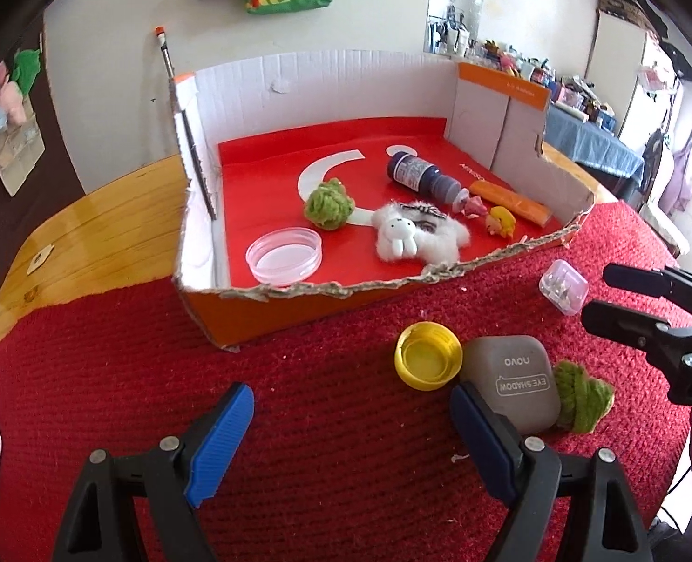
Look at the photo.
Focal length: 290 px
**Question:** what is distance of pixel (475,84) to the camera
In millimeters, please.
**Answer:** Maybe 233 millimeters.

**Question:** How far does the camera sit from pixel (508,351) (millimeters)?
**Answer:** Its depth is about 111 millimeters.

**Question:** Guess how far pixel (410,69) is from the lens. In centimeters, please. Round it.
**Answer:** Pixel (410,69) sits about 24 centimeters away.

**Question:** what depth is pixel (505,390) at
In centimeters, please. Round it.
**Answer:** Estimated at 10 centimeters.

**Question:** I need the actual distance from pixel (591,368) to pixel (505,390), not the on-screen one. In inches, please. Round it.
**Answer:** Estimated: 3 inches.

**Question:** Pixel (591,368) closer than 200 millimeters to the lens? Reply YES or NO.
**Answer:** YES.

